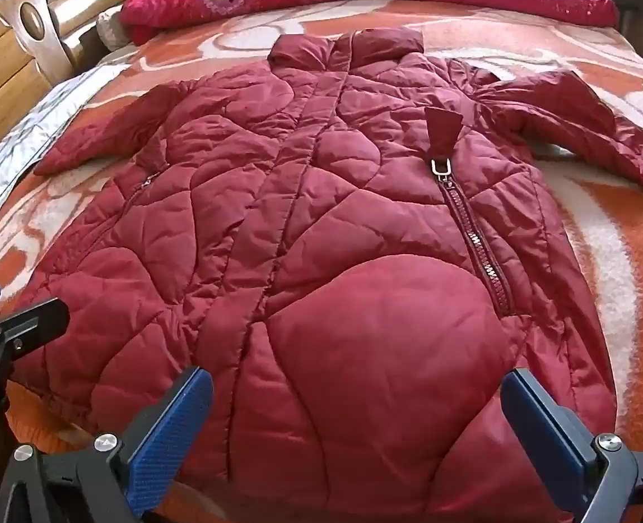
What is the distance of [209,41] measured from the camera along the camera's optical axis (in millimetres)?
789

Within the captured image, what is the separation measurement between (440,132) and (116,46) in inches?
57.07

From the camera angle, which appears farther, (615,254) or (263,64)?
(263,64)

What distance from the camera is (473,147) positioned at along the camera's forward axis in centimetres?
27.9

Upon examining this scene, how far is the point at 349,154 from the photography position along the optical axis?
0.291 meters

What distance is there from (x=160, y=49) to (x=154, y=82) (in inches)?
13.50

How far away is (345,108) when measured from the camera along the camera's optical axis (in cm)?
35.7

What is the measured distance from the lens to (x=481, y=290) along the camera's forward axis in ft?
0.590

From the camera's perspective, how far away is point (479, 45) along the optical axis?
1.786ft

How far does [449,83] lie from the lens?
0.374 meters

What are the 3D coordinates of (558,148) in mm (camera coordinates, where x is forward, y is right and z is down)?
(323, 276, -137)

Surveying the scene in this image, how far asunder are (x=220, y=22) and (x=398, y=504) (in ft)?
4.143

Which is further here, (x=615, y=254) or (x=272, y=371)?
(x=615, y=254)

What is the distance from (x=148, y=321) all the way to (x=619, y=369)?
0.331 meters

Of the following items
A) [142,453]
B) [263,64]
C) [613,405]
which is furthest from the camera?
[263,64]

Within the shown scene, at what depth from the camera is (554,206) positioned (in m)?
0.220

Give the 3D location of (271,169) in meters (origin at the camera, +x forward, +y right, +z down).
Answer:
(0.297, -0.045, -0.082)

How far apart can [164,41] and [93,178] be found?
795mm

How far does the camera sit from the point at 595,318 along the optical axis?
5.95 inches

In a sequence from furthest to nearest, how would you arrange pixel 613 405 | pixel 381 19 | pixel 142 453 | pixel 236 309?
pixel 381 19 → pixel 236 309 → pixel 613 405 → pixel 142 453

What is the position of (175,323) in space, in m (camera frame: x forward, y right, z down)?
(0.206, -0.095, 0.039)

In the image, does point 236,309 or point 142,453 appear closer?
point 142,453

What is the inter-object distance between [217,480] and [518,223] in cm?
24.8
